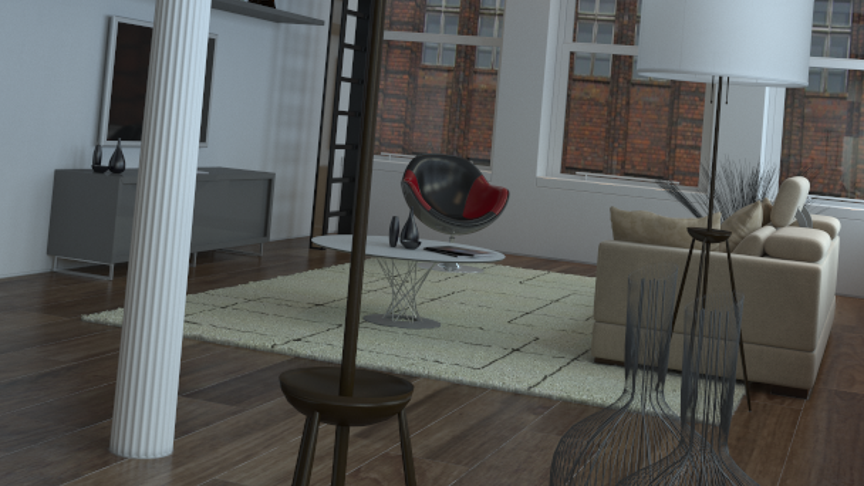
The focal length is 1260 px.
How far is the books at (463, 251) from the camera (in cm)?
654.0
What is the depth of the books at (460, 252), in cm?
652.5
